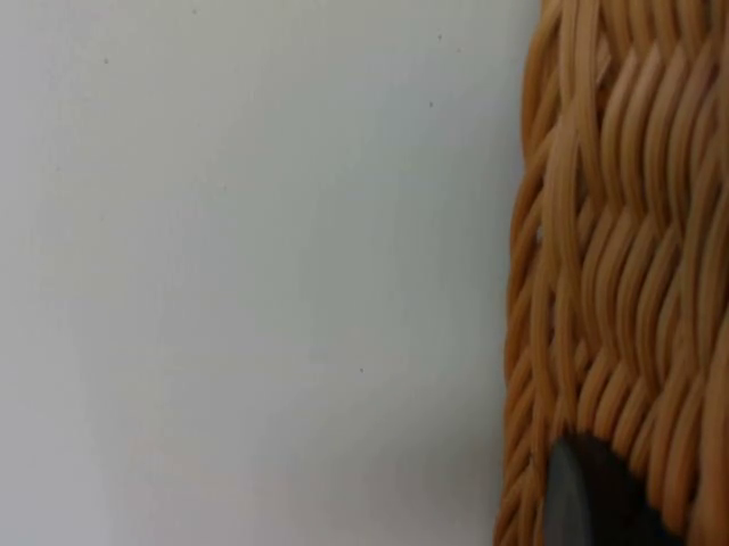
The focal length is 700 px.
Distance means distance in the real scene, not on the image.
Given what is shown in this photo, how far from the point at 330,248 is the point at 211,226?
0.03 meters

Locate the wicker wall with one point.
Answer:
(627, 262)

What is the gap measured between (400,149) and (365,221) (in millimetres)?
21

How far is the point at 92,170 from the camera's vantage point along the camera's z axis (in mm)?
147

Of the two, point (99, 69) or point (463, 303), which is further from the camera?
point (463, 303)

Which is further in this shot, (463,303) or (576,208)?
(463,303)

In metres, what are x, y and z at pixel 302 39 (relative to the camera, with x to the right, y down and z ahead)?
(-0.015, -0.056, 0.160)

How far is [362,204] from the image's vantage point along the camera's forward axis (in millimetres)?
179

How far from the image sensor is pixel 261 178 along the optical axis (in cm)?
16.4

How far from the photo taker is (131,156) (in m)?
0.15

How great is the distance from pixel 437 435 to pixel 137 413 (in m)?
0.09

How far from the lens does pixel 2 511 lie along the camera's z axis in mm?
159

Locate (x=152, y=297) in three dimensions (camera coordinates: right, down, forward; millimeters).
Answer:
(-50, 3, 161)

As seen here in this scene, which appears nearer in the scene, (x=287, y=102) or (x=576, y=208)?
(x=576, y=208)

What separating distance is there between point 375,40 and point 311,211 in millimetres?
44

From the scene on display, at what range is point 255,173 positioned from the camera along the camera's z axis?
163 mm

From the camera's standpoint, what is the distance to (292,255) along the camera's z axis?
17.4cm

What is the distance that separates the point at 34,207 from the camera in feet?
0.47
